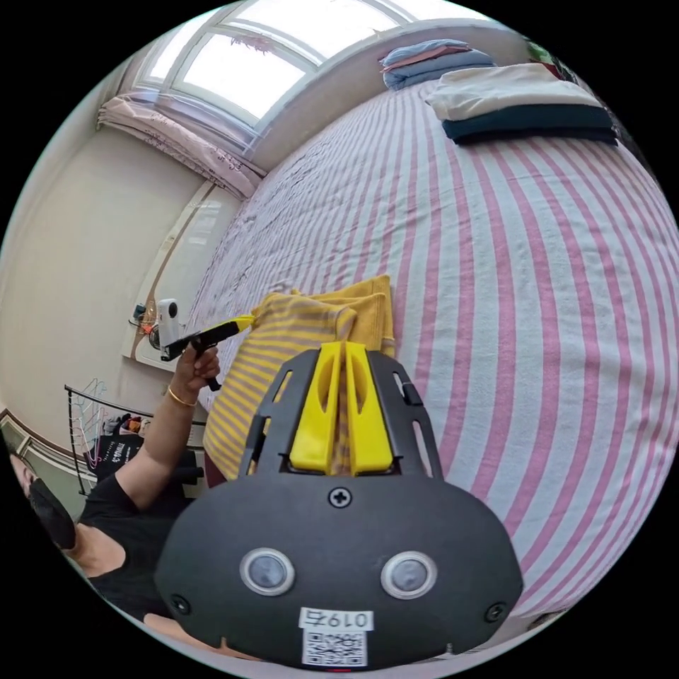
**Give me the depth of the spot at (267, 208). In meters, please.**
1.117 m

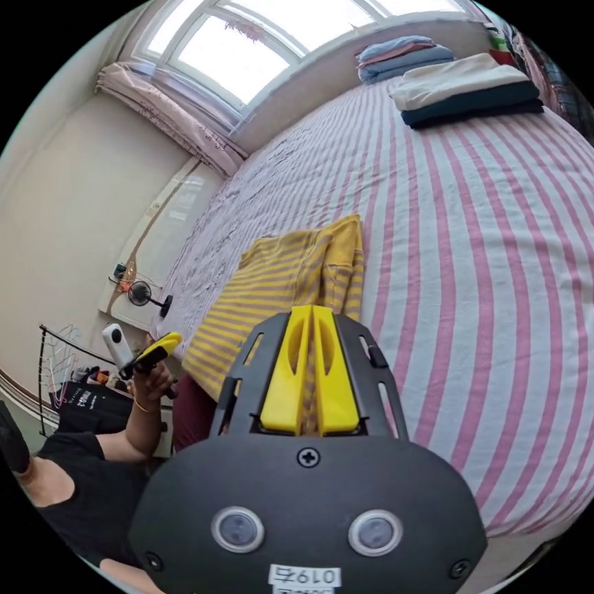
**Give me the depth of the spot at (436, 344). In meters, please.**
0.176 m

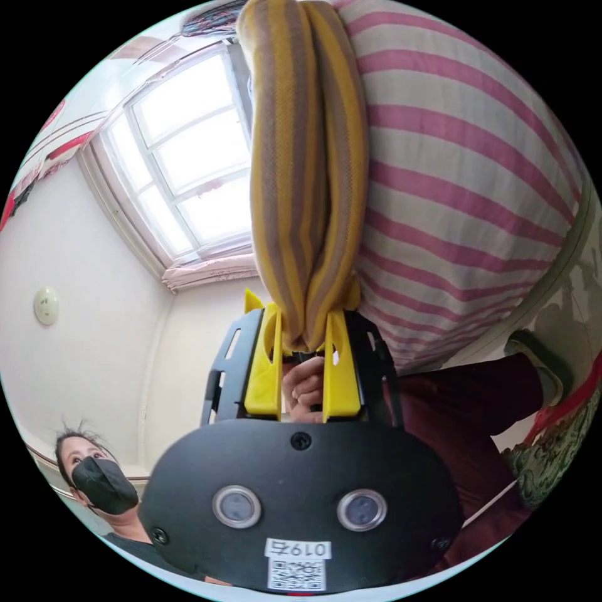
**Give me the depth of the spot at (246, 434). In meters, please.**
0.045 m

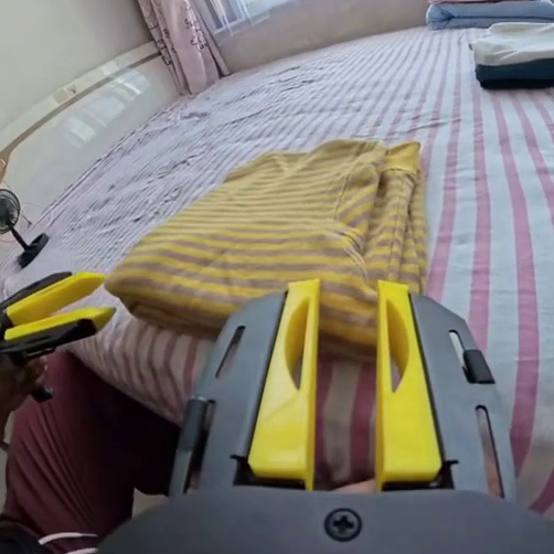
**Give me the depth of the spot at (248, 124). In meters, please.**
1.116 m

